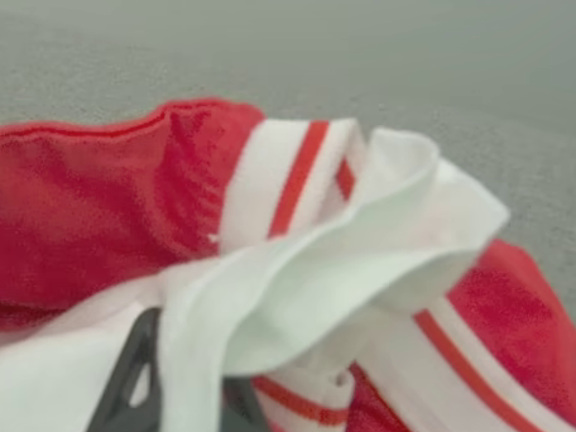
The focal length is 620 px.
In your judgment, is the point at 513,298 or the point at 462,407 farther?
the point at 513,298

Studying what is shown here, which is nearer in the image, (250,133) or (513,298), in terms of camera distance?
(250,133)

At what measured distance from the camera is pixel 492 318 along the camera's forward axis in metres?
0.148

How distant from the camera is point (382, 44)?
584mm

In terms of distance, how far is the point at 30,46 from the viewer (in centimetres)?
35.0

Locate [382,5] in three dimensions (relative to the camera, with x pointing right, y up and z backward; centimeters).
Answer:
(7.6, 17.6, -56.6)

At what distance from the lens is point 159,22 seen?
2.293 feet

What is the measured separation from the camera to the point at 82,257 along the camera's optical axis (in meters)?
0.122

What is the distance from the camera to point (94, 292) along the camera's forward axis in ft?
0.413

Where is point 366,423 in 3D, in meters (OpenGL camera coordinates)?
(0.017, -0.044, -0.130)

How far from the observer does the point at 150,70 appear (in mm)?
318

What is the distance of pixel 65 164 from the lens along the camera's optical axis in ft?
0.373

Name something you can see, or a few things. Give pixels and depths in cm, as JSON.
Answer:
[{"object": "cloth", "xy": [37, 209], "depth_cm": 11.5}]

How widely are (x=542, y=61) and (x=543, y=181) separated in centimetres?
32.2

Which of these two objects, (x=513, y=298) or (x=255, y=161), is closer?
(x=255, y=161)

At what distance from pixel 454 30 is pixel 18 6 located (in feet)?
1.867

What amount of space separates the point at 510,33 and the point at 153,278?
1.551 ft

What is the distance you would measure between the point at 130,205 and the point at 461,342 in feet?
0.247
